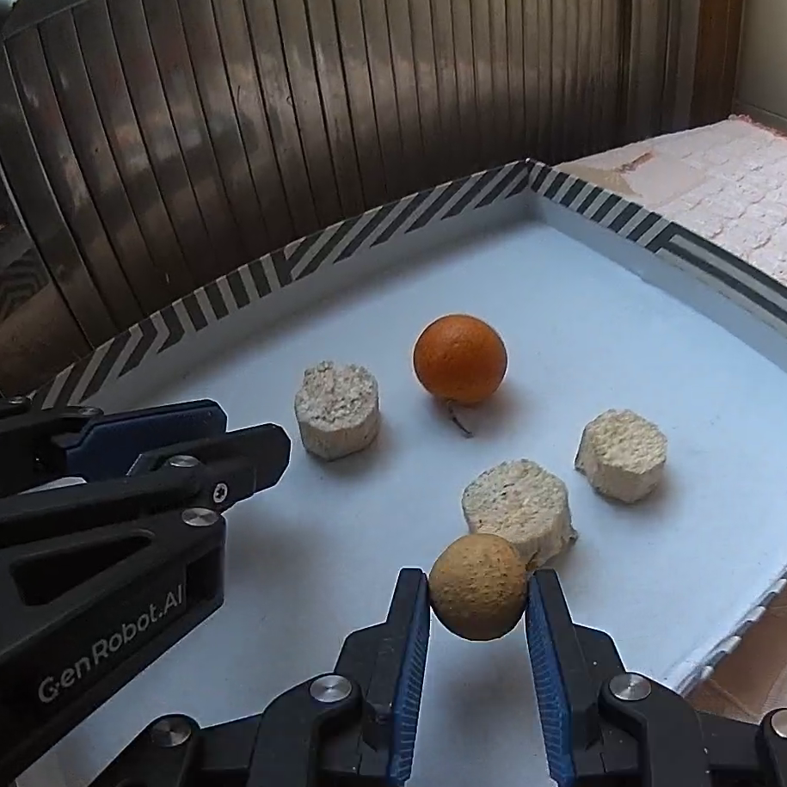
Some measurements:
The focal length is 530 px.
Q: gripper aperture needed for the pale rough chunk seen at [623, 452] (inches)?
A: 1.1 in.
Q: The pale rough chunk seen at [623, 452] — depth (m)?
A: 0.159 m.
